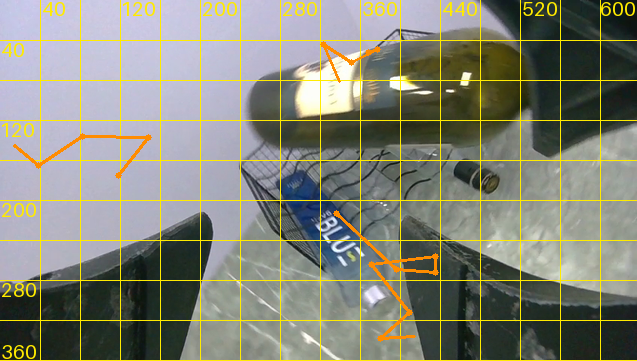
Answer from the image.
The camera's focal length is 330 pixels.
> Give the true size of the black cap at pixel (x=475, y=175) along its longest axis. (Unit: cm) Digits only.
6
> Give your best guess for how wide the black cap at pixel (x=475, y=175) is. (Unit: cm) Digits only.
3
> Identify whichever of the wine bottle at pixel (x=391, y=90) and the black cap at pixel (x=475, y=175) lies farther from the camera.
black cap
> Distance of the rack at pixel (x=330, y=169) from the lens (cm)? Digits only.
66
